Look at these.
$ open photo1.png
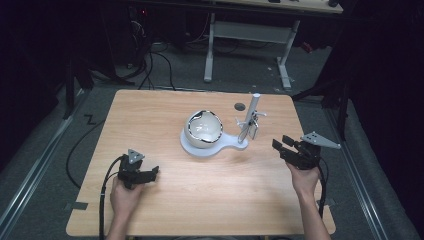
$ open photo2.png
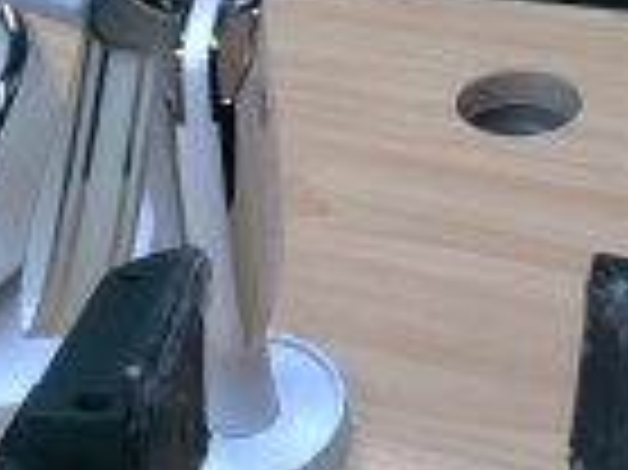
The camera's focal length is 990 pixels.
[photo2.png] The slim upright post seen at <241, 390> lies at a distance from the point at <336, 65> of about 22.2cm.
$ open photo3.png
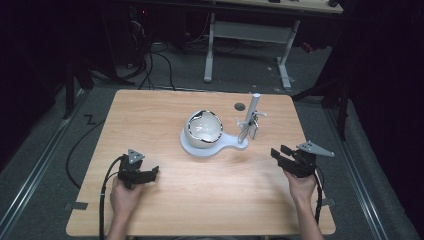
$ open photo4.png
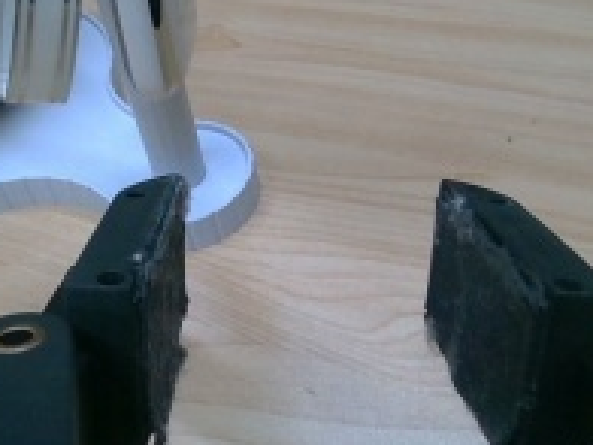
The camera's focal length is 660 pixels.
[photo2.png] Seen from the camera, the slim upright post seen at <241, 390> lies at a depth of 26.0cm.
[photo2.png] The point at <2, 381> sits 29.5cm from the camera.
